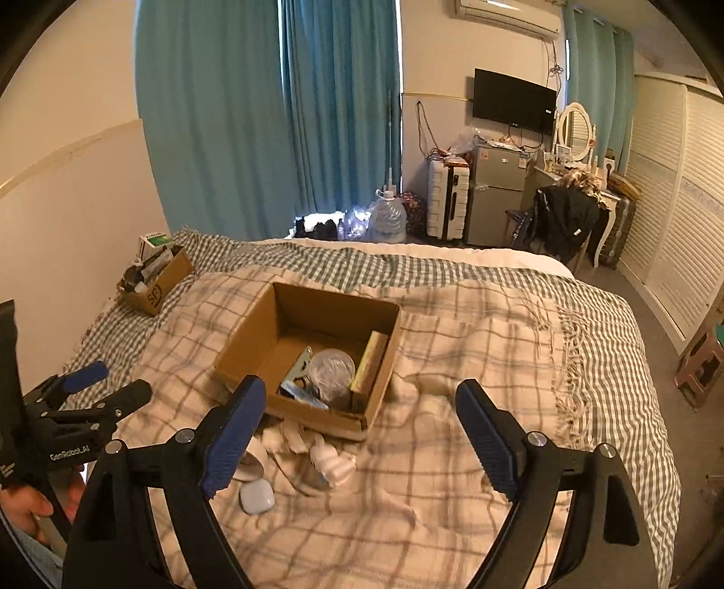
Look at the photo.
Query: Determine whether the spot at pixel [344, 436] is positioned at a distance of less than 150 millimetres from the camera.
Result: no
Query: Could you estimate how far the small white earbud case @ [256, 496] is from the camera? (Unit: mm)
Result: 290 millimetres, roughly.
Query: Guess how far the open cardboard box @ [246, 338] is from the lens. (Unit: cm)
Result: The camera is 41.4 centimetres from the open cardboard box @ [246, 338].
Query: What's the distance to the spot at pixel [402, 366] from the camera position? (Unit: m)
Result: About 0.455 metres.
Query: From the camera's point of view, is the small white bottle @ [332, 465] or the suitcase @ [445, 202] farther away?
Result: Farther: the suitcase
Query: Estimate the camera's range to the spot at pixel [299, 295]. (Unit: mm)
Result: I'd say 466 millimetres.
